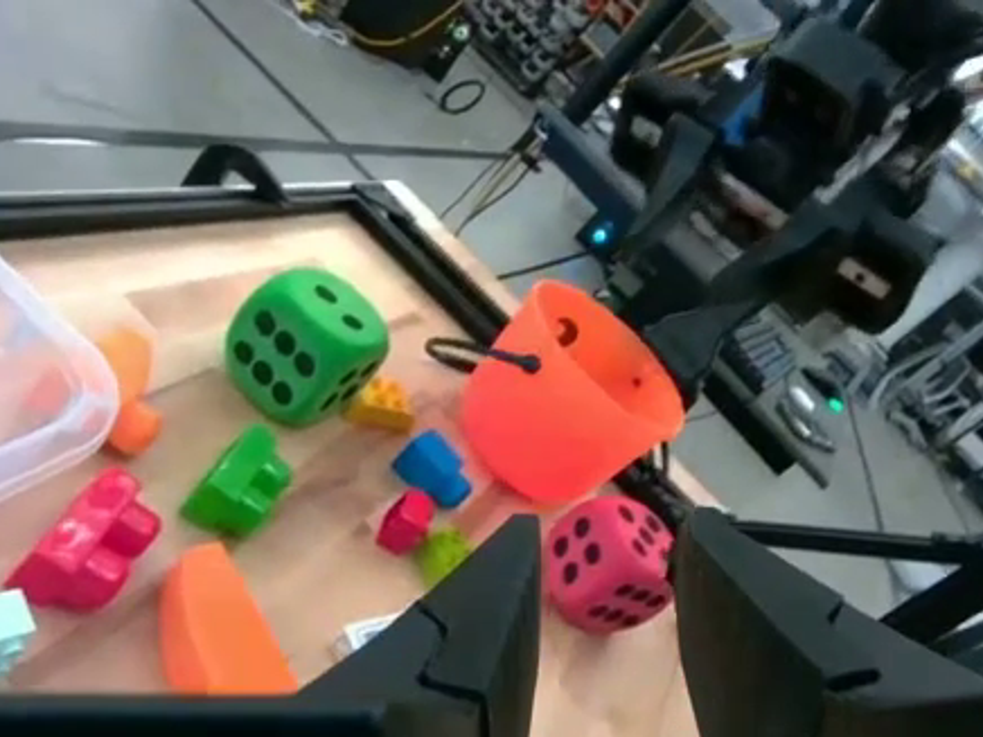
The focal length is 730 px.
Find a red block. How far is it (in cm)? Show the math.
Pixel: (73, 571)
Edges: (57, 521), (125, 576)
Span in pixels = √((125 - 57)² + (576 - 521)²) = 87 px
Actual span ≈ 3.7 cm
Depth = focal length · actual span / span in pixels = 730 · 3.7 / 87 = 31.0 cm
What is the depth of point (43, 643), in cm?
31.0
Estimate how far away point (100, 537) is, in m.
0.327
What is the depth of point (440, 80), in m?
5.327
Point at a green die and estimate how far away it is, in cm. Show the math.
Pixel: (310, 339)
Edges: (249, 400), (357, 291)
Span in pixels = √((357 - 249)² + (400 - 291)²) = 153 px
Actual span ≈ 10.5 cm
Depth = focal length · actual span / span in pixels = 730 · 10.5 / 153 = 50.1 cm
